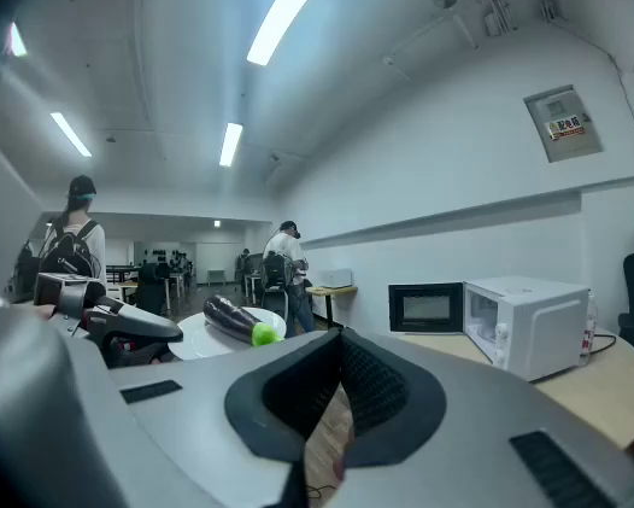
farther from viewpoint the spot at pixel (x=205, y=150) vs the eggplant at (x=230, y=317): The spot at pixel (x=205, y=150).
Distance (the spot at pixel (x=205, y=150), the eggplant at (x=230, y=317)): 401 cm.
Euclidean the spot at pixel (x=186, y=140)–the spot at pixel (x=244, y=123): 126 cm.
depth offset the spot at pixel (x=321, y=146) relative to the spot at pixel (x=451, y=99): 187 cm.
the spot at pixel (x=244, y=123) camera depth: 240 cm.
